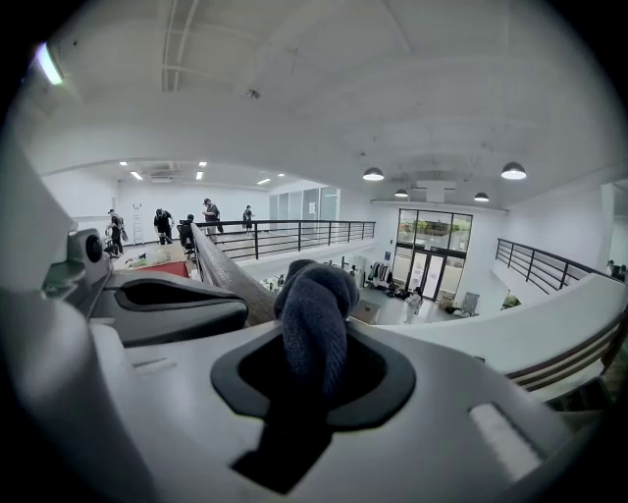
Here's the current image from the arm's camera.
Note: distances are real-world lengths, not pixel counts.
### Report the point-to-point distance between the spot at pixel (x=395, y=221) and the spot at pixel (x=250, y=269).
682 cm.

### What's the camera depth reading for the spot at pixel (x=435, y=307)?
559 cm.

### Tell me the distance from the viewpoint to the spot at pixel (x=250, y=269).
291 cm.

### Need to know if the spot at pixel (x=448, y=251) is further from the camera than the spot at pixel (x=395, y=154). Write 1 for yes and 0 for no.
1

